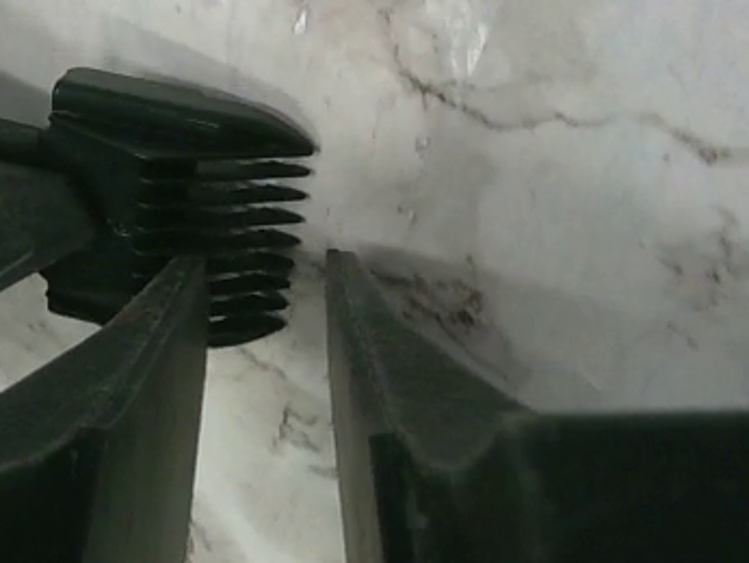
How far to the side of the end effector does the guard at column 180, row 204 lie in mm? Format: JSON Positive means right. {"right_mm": -15}
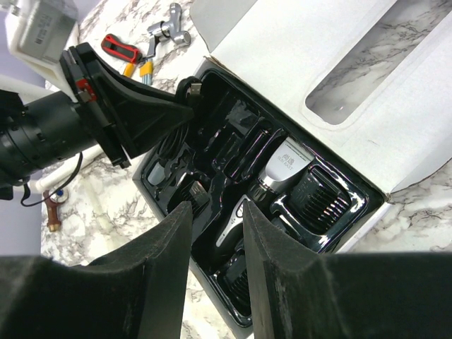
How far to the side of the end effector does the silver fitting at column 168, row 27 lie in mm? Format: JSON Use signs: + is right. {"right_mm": -91}
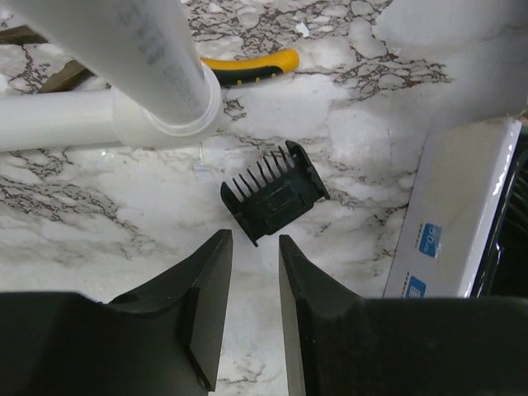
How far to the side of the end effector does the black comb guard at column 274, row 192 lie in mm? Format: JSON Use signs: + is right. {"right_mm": 11}
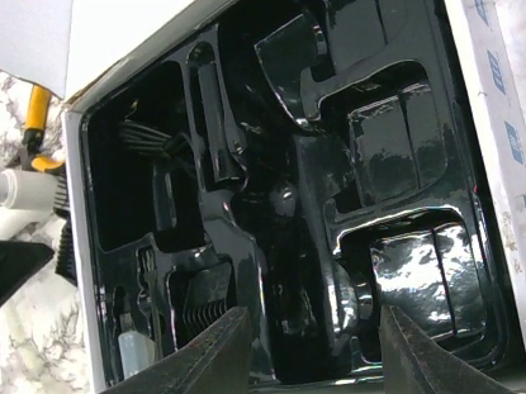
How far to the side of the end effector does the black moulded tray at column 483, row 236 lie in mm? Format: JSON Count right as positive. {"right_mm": 59}
